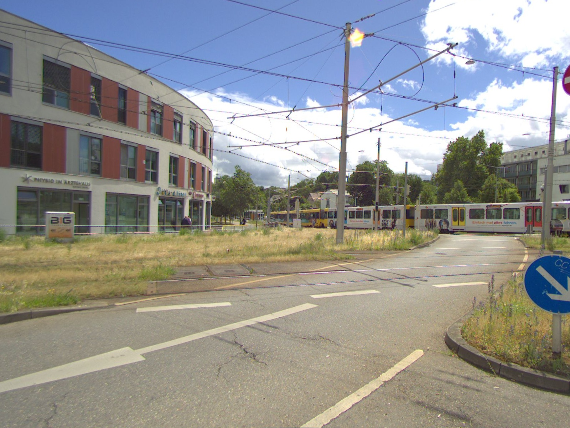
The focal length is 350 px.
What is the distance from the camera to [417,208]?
37.6 m

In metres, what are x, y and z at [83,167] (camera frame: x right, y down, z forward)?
(-13.87, -3.12, 25.18)

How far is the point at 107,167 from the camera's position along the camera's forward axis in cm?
2646

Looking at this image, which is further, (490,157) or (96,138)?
(490,157)

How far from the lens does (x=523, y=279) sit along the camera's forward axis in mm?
3730

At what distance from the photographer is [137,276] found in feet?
27.2

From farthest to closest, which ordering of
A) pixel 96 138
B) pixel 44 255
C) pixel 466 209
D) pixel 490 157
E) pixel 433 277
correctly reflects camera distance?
pixel 490 157 → pixel 466 209 → pixel 96 138 → pixel 44 255 → pixel 433 277

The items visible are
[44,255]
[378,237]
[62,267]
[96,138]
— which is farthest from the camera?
[96,138]

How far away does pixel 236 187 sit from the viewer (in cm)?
4567

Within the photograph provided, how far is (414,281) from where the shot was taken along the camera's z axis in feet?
25.7

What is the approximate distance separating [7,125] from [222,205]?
1316 inches

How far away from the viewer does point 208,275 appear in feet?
27.7

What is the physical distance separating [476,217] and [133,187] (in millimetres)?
34813

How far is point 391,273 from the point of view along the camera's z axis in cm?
903

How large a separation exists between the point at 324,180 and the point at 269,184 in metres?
23.6

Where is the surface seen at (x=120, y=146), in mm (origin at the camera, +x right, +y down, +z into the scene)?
(-12750, -5074, 28249)

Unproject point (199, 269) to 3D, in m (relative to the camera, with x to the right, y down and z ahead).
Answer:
(-2.19, 1.38, 9.20)

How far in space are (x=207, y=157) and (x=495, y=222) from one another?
33.9 metres

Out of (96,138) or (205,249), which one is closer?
(205,249)

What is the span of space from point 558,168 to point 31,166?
261 feet

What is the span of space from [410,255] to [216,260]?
6890 mm

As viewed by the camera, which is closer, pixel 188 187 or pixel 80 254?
pixel 80 254

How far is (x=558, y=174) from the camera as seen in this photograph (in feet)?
209
